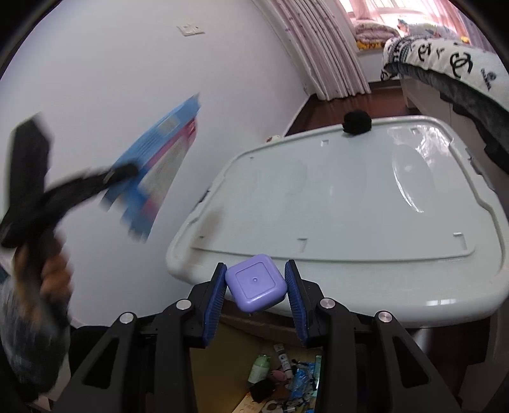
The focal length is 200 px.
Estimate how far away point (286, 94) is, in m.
1.362
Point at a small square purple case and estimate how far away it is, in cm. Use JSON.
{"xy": [254, 283], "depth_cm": 10.3}
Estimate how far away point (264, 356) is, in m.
0.452
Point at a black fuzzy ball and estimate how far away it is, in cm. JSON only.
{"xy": [356, 121], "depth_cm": 35.2}
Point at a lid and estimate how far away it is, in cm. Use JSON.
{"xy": [350, 196], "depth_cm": 28.2}
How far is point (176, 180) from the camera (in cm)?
64.7
